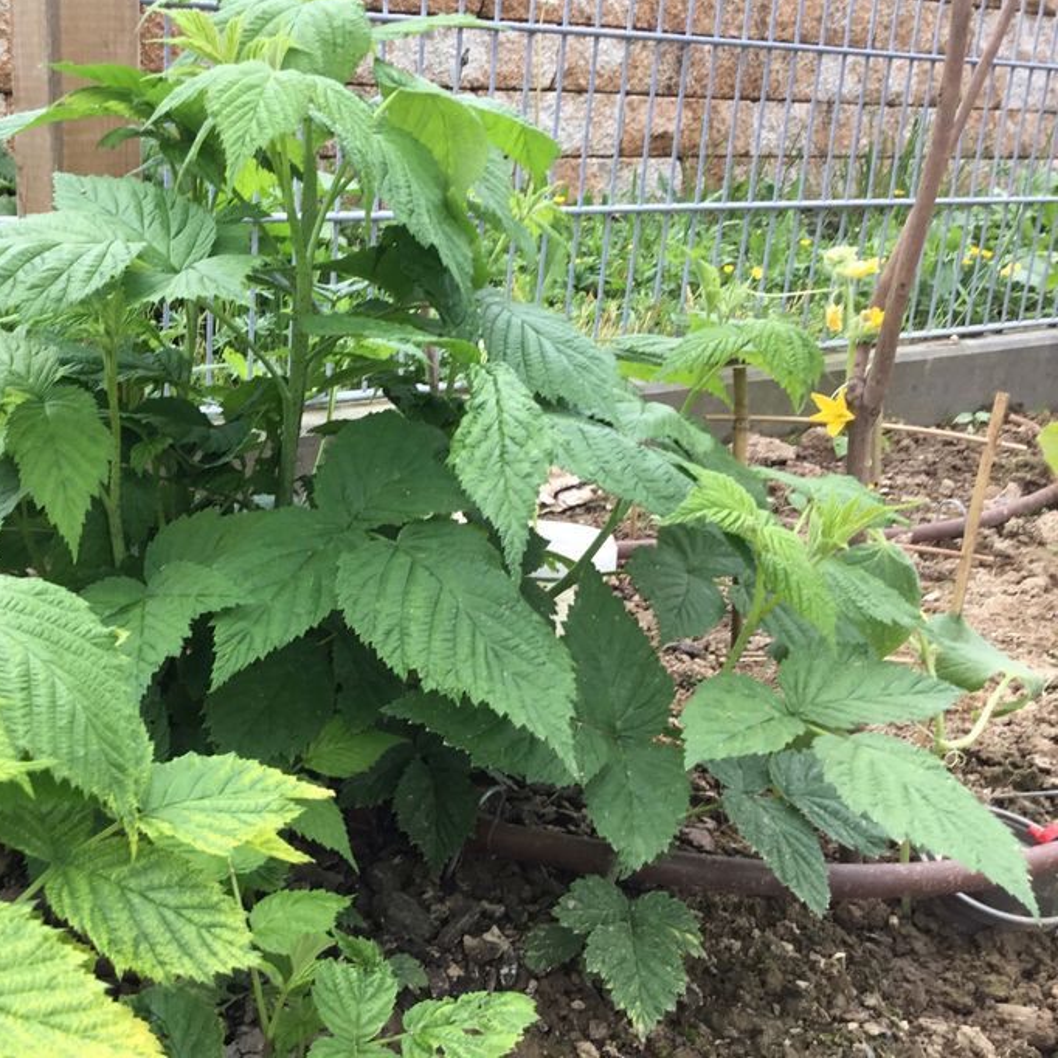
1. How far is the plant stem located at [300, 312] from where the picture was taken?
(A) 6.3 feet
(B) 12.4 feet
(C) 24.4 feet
A
